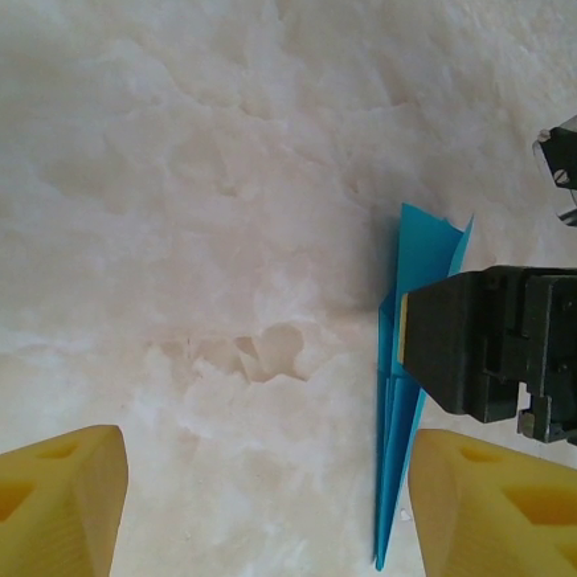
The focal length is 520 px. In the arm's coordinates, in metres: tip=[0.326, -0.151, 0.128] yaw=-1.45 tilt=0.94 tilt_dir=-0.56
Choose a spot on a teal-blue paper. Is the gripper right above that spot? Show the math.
Teal-blue paper: pixel (433, 246)
Where the gripper would land: (52, 416)
Offset right in the picture ~ 0.209 m
Offset up in the picture ~ 0.093 m
Picture right, in the arm's axes = (cos(yaw), sin(yaw)) = (cos(-1.45), sin(-1.45)) = (0.121, -0.993)
Picture up, in the arm's axes = (-sin(yaw), cos(yaw)) = (0.993, 0.121)
Move = offset right * picture right + offset up * picture up = 0.209 * (0.121, -0.993) + 0.093 * (0.993, 0.121) = (0.118, -0.196) m
New position = tip + move = (0.326, -0.151) + (0.118, -0.196) = (0.444, -0.347) m
Distance to move = sqrt(0.118**2 + (-0.196)**2) = 0.229 m
Lined up (within 0.02 m)? 0.229 >= 0.02, so no
